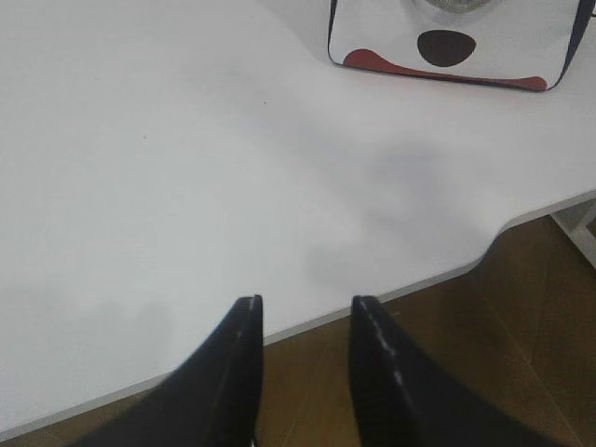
According to the wrist camera, the bag at (518, 44) sits relative to the claw's center line at 6.4 centimeters up.
From the hand's current position, the bag at (518, 44) is to the right.
Depth-wise, along the approach, the bag at (518, 44) lies in front of the fingers by 35.6 centimeters.
